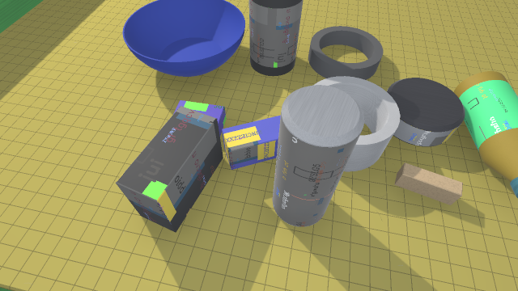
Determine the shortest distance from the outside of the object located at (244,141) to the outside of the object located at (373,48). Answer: 110 mm
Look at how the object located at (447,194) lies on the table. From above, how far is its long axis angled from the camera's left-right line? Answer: 25°
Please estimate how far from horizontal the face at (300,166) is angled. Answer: 90°
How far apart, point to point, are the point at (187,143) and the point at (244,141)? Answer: 63 mm
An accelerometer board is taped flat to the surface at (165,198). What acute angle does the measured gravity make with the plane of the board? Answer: 1°
